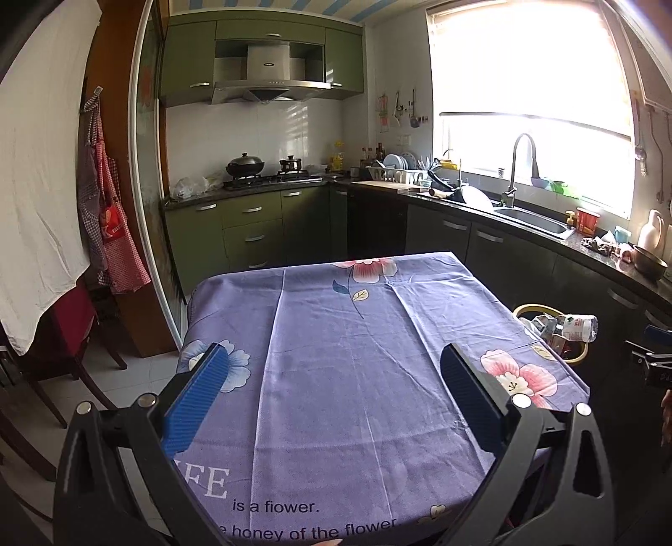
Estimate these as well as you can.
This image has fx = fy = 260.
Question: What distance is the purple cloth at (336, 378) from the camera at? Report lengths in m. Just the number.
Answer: 0.34

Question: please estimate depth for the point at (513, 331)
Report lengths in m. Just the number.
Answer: 0.39

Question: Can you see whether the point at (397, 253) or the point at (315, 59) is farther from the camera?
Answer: point at (315, 59)

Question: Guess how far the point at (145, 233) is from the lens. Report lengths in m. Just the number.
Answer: 0.99

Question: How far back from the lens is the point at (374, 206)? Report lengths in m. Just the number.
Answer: 1.54

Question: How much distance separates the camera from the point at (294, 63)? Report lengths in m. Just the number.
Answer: 1.84

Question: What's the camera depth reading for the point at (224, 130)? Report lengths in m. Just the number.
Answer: 1.85

